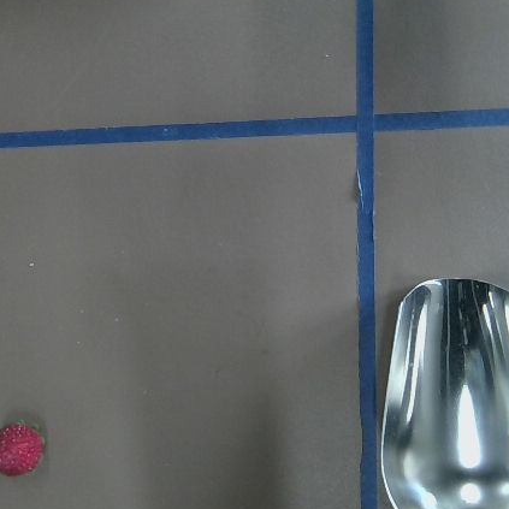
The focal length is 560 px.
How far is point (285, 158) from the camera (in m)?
0.340
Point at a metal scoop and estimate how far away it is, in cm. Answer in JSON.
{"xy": [478, 455], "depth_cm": 31.3}
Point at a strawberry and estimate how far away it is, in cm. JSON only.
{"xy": [17, 445], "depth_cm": 34.3}
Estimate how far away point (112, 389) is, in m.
0.358
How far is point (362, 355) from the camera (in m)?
0.338
